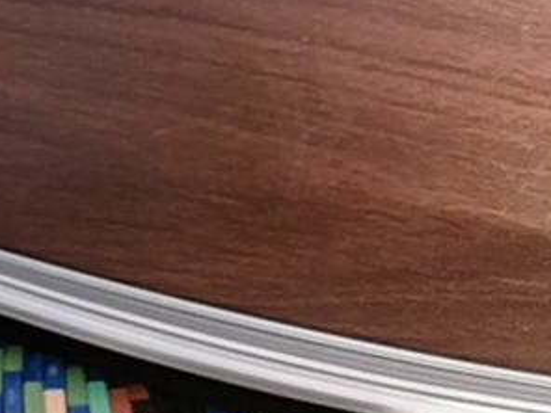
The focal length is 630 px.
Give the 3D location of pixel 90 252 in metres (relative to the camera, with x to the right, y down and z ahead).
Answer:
(-0.037, 0.010, 0.123)

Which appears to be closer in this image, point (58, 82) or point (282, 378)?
point (282, 378)

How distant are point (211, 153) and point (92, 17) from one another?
0.123 ft

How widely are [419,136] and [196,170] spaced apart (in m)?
0.044

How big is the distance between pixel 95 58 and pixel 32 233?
39 mm

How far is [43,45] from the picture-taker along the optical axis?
12.0 cm

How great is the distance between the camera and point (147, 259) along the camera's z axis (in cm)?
12.3

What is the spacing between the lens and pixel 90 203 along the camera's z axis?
12.3cm

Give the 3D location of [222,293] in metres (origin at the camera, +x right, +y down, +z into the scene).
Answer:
(-0.010, 0.017, 0.123)

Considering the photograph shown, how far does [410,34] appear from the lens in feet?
0.391

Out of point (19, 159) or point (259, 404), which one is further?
point (19, 159)

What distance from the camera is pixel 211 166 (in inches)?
4.78

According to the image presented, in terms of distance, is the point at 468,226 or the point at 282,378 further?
the point at 468,226

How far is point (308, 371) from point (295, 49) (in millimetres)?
61

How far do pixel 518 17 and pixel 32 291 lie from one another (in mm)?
106

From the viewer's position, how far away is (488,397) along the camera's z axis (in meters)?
0.098

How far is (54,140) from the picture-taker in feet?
0.399

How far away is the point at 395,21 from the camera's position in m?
0.119

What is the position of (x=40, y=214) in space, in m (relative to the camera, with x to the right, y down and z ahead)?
(-0.048, 0.002, 0.123)

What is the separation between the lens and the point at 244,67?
12.0cm

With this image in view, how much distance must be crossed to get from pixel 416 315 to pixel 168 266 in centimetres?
5.0
